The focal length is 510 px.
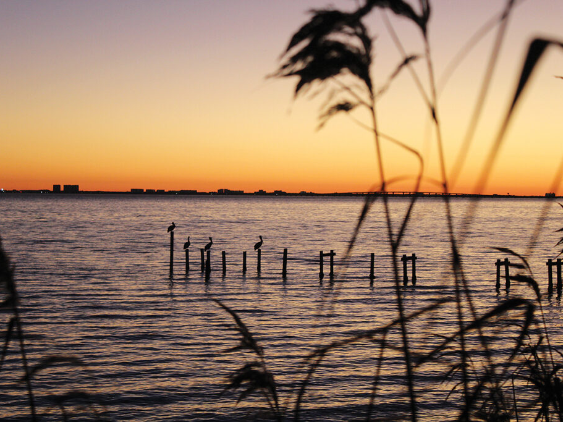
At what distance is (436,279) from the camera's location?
34.7 metres

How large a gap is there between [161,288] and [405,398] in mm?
20256

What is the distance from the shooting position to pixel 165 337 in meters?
19.0

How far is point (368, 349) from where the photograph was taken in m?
17.8

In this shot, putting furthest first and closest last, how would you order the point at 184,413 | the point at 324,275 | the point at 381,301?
the point at 324,275
the point at 381,301
the point at 184,413

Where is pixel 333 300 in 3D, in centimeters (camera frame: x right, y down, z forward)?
(21, 37, 208)

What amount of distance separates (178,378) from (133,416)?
101 inches

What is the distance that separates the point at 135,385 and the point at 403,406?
23.5 feet

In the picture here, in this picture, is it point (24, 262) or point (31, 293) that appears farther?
point (24, 262)

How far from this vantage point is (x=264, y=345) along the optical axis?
17689 millimetres

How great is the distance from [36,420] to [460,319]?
90.3 inches

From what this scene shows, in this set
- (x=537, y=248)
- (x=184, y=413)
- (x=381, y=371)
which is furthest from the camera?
(x=537, y=248)

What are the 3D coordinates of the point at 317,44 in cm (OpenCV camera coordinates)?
(13, -61, 188)

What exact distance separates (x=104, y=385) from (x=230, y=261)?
31.2 meters

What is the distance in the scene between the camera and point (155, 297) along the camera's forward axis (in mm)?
27443

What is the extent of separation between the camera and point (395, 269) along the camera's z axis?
2.23 metres

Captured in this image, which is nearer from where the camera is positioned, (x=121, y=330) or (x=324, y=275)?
(x=121, y=330)

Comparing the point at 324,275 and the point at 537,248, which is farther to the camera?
the point at 537,248

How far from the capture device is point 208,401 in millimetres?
12904

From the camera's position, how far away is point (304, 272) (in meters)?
37.6

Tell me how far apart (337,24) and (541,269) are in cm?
4220

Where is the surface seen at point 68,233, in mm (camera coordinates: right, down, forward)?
(-30933, 3243, 74158)

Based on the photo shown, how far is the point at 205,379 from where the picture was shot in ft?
47.7
